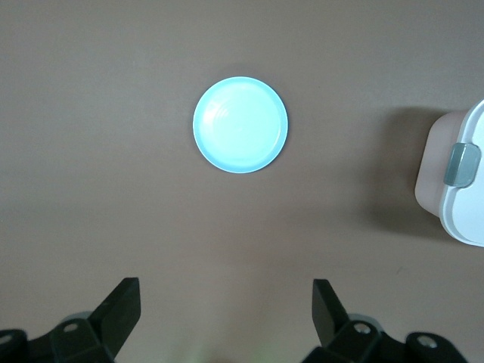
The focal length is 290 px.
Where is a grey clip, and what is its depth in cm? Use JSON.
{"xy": [461, 165], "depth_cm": 42.7}
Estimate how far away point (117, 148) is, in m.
0.612
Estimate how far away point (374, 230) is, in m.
0.614
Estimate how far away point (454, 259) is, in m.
0.615
